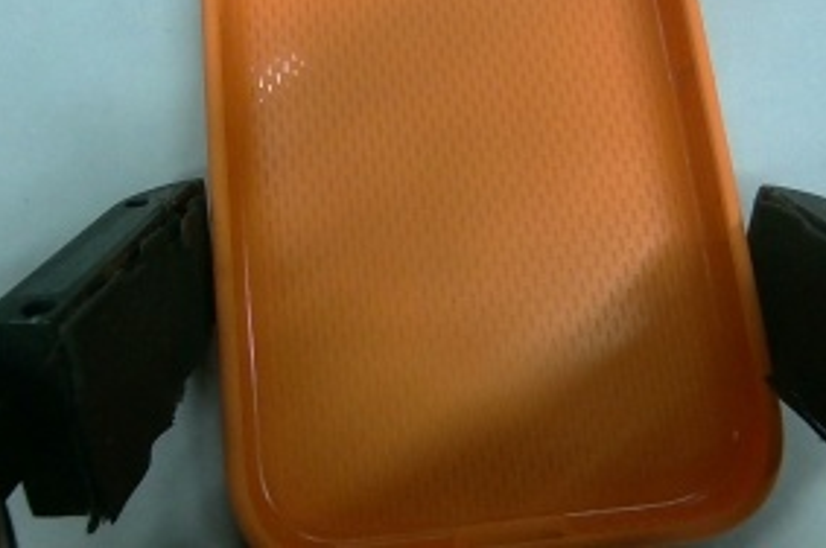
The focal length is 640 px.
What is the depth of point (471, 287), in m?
0.09
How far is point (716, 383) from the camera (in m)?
0.09
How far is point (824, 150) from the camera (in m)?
0.10
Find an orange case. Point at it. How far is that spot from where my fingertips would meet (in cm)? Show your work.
Where the fingertips would meet: pixel (473, 209), depth ~ 11.2 cm
Orange case: pixel (491, 348), depth ~ 8.7 cm
Forward = object depth - fingertip depth = 8.7 - 11.2 = -2.5 cm
Right of the fingertips ~ 0.0 cm
Down from the fingertips ~ 1.9 cm
Straight-line distance = sqrt(forward**2 + right**2 + down**2) = sqrt((-2.5)**2 + 0.0**2 + 1.9**2) = 3.1 cm
